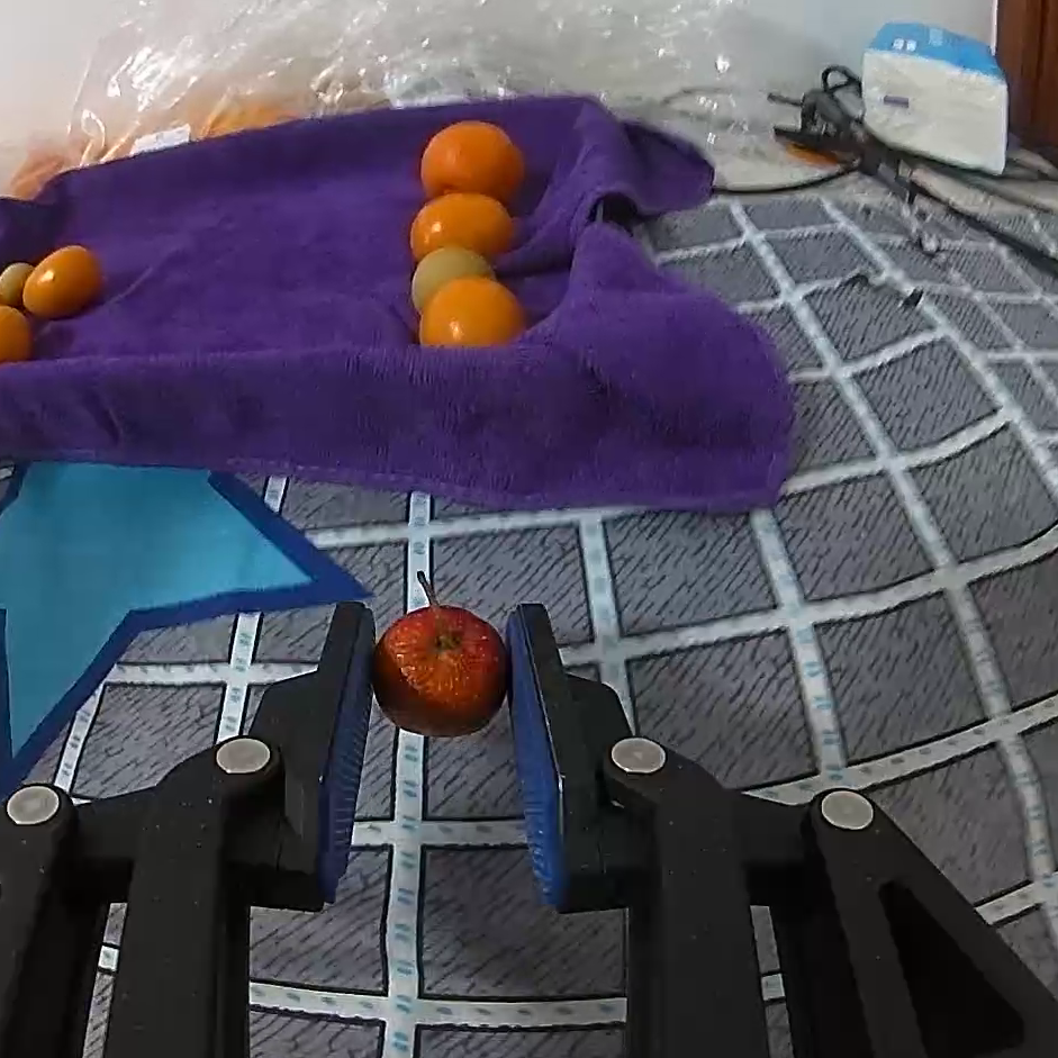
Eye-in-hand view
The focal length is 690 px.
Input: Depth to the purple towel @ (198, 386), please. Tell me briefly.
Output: 0.185 metres from the camera.
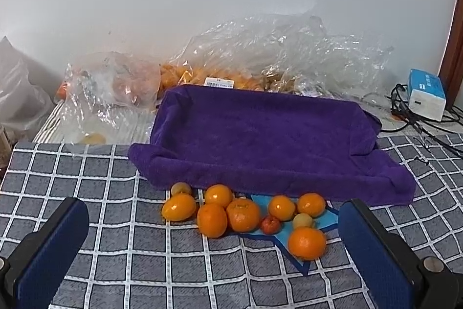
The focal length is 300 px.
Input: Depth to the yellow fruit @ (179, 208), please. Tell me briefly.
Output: 0.337 metres from the camera.
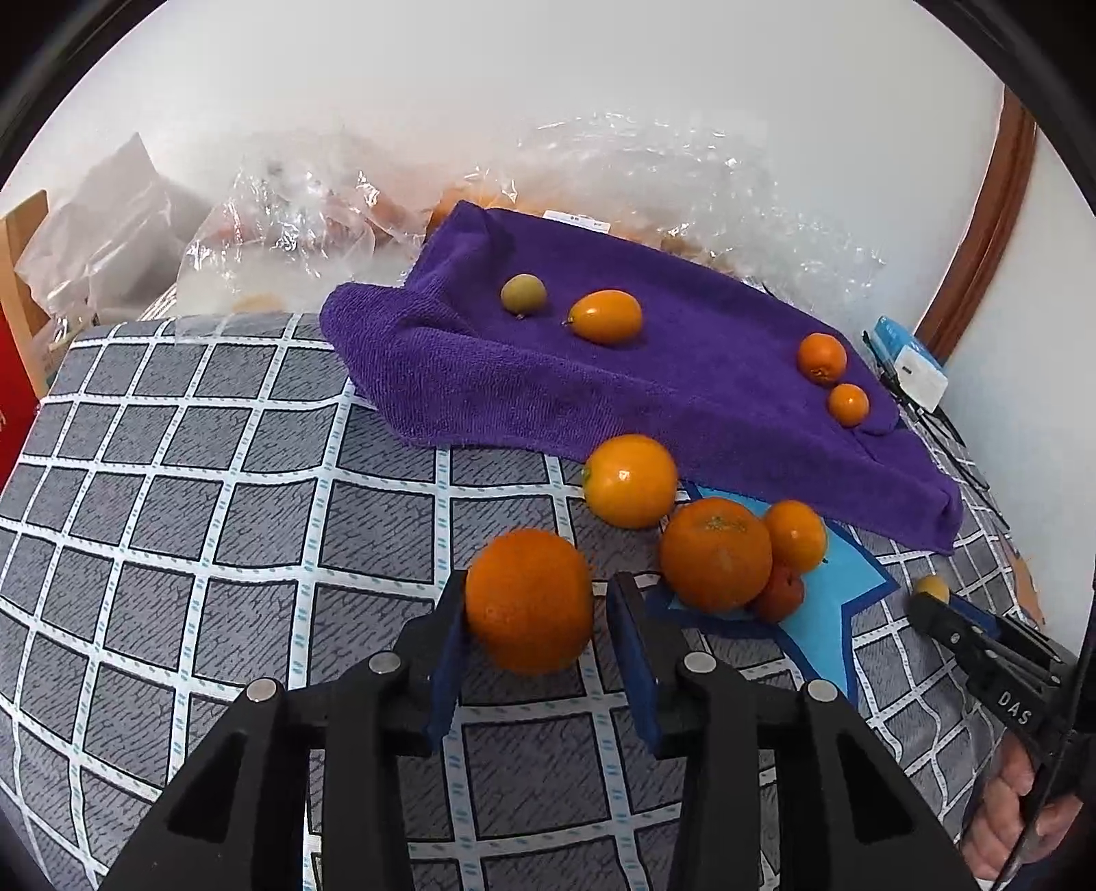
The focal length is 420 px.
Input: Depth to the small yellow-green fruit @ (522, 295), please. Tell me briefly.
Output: 0.218 metres from the camera.
